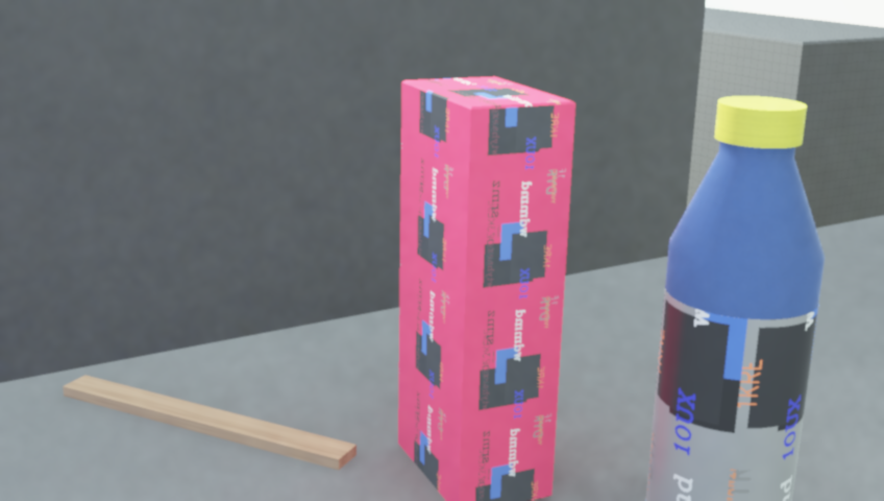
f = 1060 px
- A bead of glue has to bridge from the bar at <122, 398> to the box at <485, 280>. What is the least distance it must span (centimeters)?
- 2.1 cm.
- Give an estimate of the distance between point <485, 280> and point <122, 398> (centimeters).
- 21.8 cm.
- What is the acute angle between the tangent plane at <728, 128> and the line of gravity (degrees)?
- 0 degrees.
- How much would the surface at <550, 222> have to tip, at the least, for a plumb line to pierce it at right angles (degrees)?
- 90 degrees.
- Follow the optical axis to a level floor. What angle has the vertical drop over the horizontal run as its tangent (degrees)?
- 17 degrees.
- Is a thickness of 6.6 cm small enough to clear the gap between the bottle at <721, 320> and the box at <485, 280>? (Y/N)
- N.
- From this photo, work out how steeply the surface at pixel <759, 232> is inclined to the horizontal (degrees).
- 67 degrees.
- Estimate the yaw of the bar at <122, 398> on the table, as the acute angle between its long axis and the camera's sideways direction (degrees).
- 26 degrees.
